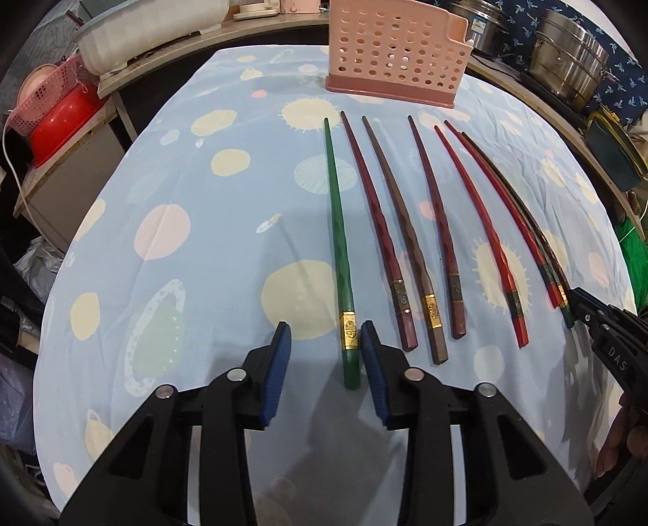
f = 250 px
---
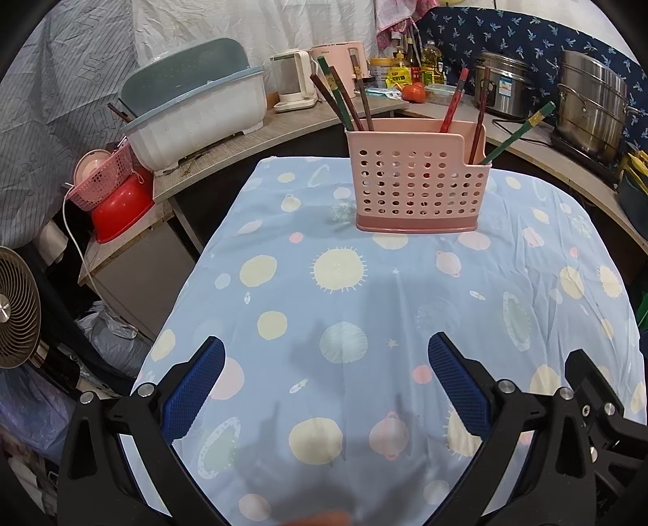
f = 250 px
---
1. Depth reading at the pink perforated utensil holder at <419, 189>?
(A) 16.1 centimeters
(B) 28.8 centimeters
B
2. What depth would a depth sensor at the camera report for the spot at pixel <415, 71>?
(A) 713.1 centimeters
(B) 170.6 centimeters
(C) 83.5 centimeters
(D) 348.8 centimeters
C
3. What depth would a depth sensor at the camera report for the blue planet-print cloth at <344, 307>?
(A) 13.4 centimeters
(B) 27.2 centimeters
B
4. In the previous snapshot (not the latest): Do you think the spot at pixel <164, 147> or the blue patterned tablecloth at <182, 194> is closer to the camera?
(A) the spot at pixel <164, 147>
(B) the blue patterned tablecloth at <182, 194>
B
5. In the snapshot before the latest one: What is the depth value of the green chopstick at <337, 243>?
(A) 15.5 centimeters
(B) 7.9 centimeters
A
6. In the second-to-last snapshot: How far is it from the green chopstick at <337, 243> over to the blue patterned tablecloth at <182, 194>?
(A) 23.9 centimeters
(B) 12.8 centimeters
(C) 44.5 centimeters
B
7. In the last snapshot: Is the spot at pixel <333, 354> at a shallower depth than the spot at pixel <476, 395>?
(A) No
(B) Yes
A
